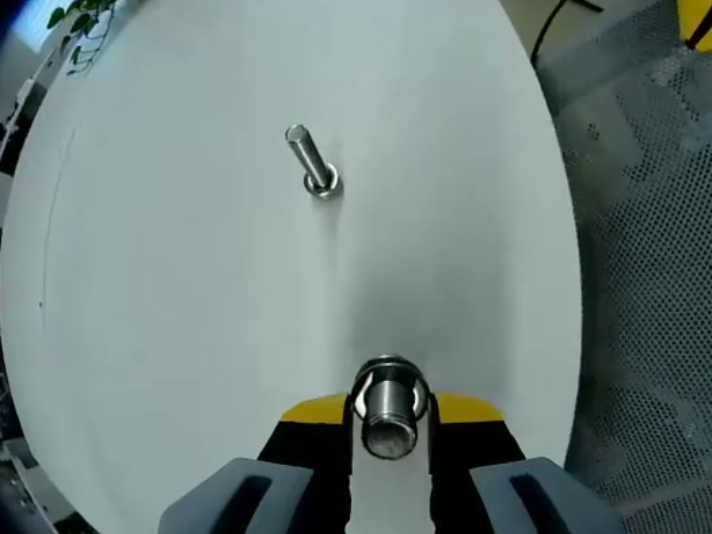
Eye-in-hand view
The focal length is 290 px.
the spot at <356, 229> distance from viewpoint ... 16.2 cm
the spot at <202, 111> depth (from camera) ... 18.5 cm
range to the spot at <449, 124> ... 16.3 cm
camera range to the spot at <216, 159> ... 17.7 cm
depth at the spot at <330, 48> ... 17.9 cm
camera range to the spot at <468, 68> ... 16.5 cm
